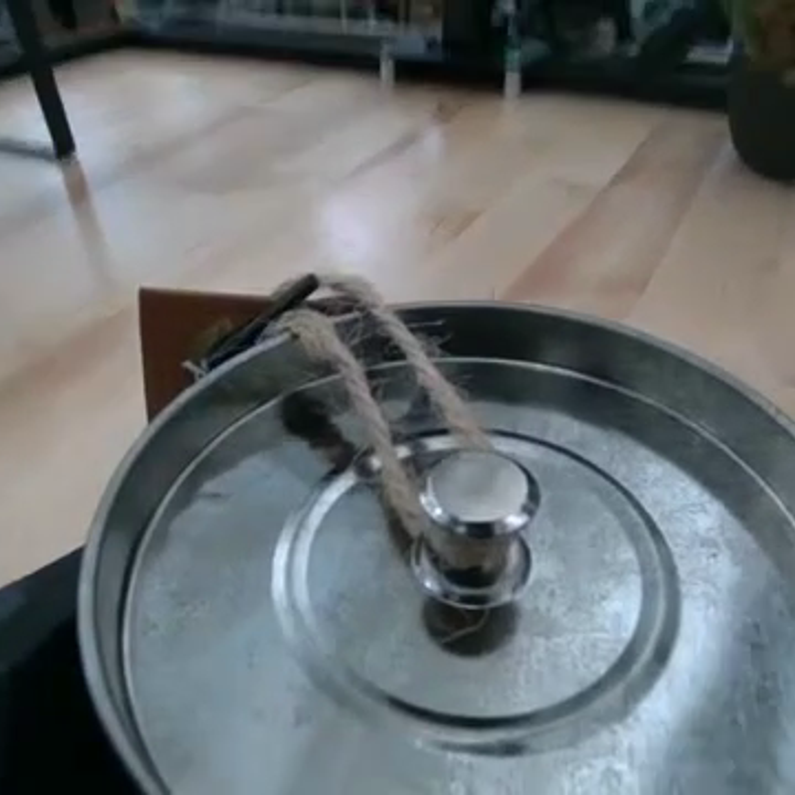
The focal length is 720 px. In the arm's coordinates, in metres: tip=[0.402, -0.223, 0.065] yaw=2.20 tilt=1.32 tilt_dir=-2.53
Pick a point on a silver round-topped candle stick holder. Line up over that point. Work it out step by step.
Silver round-topped candle stick holder: at (489, 555)
Going straight down, the gripper lands at: (460, 529)
Offset right in the picture ~ 0.001 m
Offset up in the picture ~ -0.019 m
Picture right, in the arm's axes = (cos(yaw), sin(yaw)) = (cos(2.20), sin(2.20)) = (-0.589, 0.808)
Picture up, in the arm's axes = (-sin(yaw), cos(yaw)) = (-0.808, -0.589)
Move = offset right * picture right + offset up * picture up = 0.001 * (-0.589, 0.808) + (-0.019) * (-0.808, -0.589) = (0.015, 0.012) m
New position = tip + move = (0.402, -0.223) + (0.015, 0.012) = (0.417, -0.211) m
Distance to move = sqrt(0.015**2 + 0.012**2) = 0.019 m
Lined up to begin with (within 0.02 m)? 0.019 < 0.02, so yes
